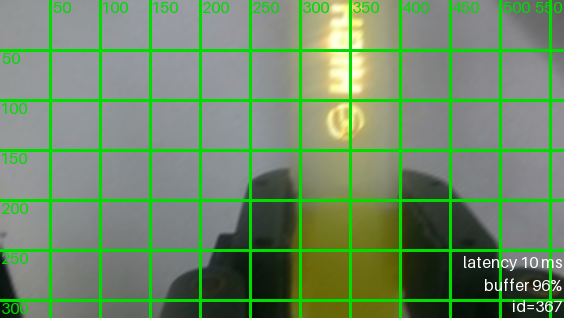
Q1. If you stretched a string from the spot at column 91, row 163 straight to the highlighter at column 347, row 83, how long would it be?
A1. 4.4 inches

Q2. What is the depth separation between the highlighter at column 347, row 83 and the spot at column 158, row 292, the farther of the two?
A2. 2.6 inches

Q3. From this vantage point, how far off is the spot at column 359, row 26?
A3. 3.3 inches

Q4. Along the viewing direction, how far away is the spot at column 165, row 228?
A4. 6.0 inches

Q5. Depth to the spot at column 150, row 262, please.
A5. 6.0 inches

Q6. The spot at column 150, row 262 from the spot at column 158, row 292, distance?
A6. 0.4 inches

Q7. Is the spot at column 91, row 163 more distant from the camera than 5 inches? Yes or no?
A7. Yes

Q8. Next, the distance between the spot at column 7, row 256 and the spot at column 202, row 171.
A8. 2.9 inches

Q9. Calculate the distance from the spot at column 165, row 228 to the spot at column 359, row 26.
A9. 3.9 inches

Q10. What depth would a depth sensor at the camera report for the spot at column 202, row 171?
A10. 6.1 inches

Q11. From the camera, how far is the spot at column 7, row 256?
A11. 6.3 inches

